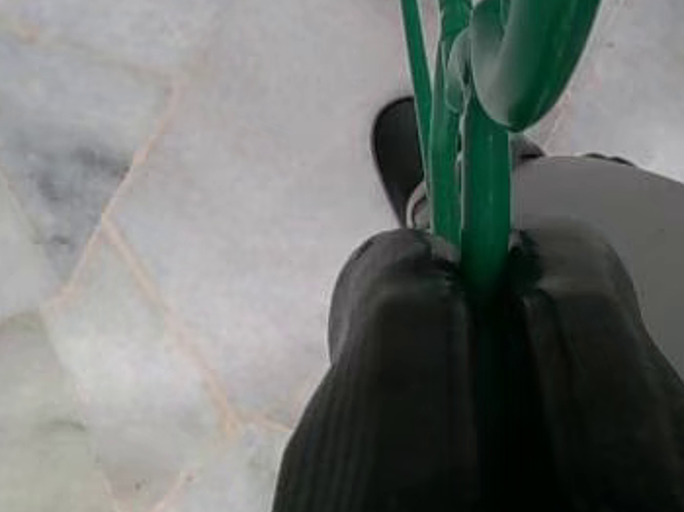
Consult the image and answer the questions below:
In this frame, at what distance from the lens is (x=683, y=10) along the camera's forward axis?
1.896ft

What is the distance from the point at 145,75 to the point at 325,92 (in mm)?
141

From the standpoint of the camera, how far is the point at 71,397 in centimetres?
71.0

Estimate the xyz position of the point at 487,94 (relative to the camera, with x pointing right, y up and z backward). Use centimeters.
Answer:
(1.3, 1.4, -6.9)

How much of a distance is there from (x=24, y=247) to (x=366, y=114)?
0.30 m

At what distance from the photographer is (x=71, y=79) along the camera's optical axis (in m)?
0.64

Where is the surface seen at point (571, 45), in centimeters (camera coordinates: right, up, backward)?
(1.8, 1.7, -6.1)

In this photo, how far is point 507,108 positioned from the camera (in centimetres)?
6.8

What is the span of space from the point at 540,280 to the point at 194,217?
0.60m

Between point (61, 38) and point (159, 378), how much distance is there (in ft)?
0.94

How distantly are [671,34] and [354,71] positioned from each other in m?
0.25

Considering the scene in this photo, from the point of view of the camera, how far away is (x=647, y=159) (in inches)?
24.03

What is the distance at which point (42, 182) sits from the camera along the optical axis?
660mm

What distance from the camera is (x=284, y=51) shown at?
612mm

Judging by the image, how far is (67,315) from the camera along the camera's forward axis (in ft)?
2.25

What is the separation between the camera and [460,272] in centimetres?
8.2

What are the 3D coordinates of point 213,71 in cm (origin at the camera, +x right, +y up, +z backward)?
(-9.8, 14.4, -62.2)

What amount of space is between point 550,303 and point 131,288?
0.64 meters
